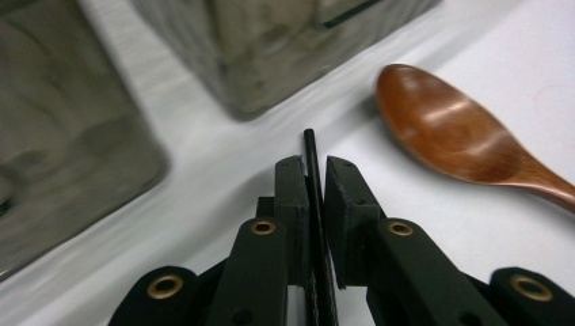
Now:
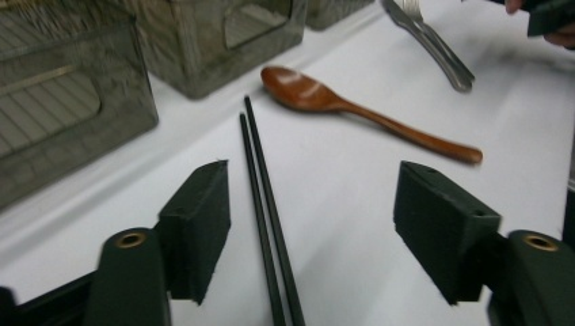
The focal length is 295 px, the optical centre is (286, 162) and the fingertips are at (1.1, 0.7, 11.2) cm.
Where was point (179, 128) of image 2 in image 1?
[212, 183]
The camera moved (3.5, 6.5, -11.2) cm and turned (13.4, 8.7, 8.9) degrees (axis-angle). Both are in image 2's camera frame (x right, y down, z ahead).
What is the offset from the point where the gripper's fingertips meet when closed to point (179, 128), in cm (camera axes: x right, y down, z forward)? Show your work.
Same point in image 1: (212, 183)
Lens distortion: small
Without the rotation = (212, 183) rotated by (-13.4, -8.7, -8.9) degrees = (167, 274)
Disparity in y = 274 - 128 = 146 px
Pixels from centre = 274 - 162 = 112 px
Depth = (focal length * move down - pixels from centre * move ahead) / disparity = (295 * 6.5 - 112 * (-11.2)) / 146 = (1917.5 - (-1254.4)) / 146 = 3171.9 / 146 = 21.7 cm
Right of the camera = (x - centre x) * depth / focal length = (179 - 286) * 21.7 / 295 = -7.9 cm
Down from the camera = (y - centre y) * depth / focal length = (128 - 162) * 21.7 / 295 = -2.5 cm
Offset = (right, down, depth) - fingertips = (-7.9, -2.5, 21.7) - (1.1, 0.7, 11.2) = (-9.0, -3.2, 10.5) cm
Would closing now pinch that exact spot? no
